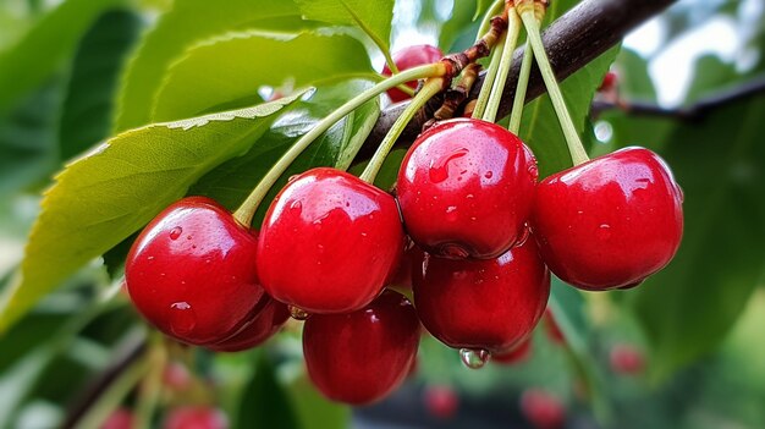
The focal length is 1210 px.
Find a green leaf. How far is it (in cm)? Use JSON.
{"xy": [248, 70], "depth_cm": 24.0}
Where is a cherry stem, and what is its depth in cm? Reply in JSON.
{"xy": [322, 128], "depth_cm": 20.9}
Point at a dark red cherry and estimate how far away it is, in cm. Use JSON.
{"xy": [609, 219], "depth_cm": 18.7}
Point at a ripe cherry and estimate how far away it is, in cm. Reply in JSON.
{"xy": [196, 273], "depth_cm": 19.3}
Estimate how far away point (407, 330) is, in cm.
21.5
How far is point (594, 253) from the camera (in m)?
0.19
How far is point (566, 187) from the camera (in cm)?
19.0
